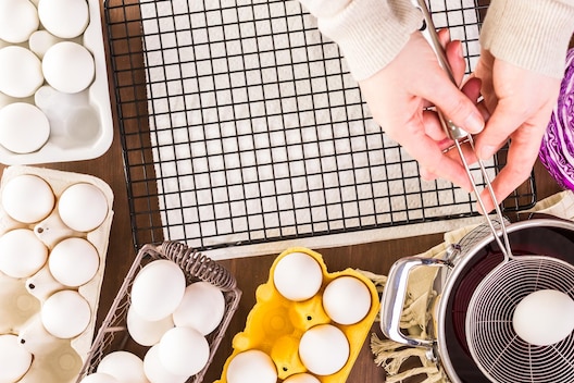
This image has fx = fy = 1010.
point x=171, y=138 distance from lens ... 110.8 cm
camera-to-white egg at x=158, y=289 distance ... 98.9 cm
depth to point x=158, y=36 ... 110.2 cm
point x=437, y=84 z distance from camera ... 87.4 cm
camera range to point x=565, y=126 ... 102.9 cm
